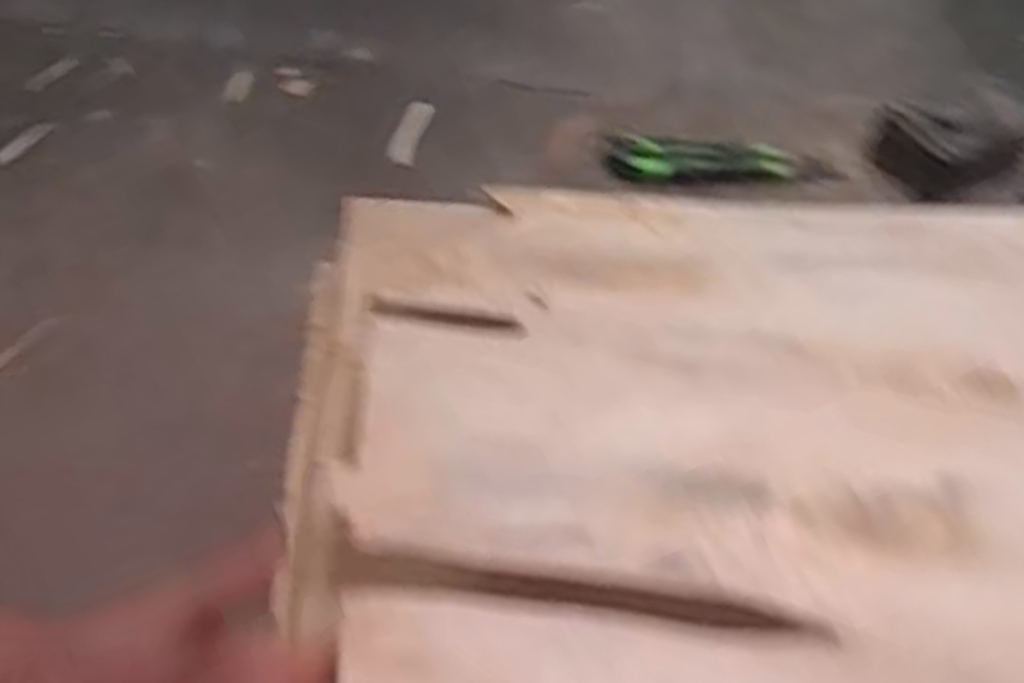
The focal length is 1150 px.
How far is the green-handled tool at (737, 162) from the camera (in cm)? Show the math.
Opposite edges: (601, 155), (840, 174)
True span across the view ≈ 20.0 cm
Span in pixels = √((840 - 601)² + (174 - 155)²) = 240 px
Distance = focal length × true span / span in pixels = 1150 × 20.0 / 240 = 95.8 cm
